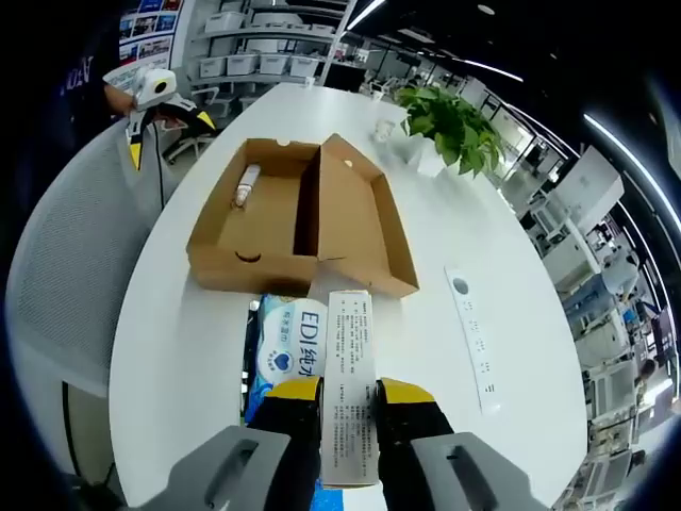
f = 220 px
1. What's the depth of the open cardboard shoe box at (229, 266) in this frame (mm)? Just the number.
227
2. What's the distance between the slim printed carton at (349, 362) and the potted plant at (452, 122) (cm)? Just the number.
64.7
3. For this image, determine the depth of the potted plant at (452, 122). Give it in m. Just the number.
0.468
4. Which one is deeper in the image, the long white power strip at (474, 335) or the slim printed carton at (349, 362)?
long white power strip
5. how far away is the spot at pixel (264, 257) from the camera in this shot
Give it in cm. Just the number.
22.2
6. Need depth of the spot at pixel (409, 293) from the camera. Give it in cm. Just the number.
32.1
